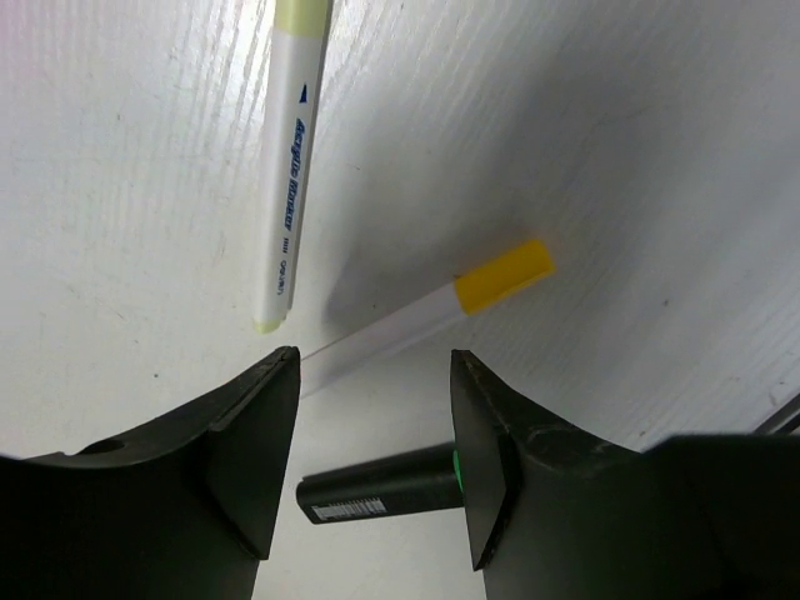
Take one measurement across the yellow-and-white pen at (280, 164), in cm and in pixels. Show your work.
Physical size: about 1.3 cm
Endpoints: (261, 162), (308, 168)
Size in pixels = sqrt((308 - 261)^2 + (168 - 162)^2) = 47 px
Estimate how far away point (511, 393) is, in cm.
10.6
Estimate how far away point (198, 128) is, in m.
0.141
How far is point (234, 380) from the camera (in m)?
0.113
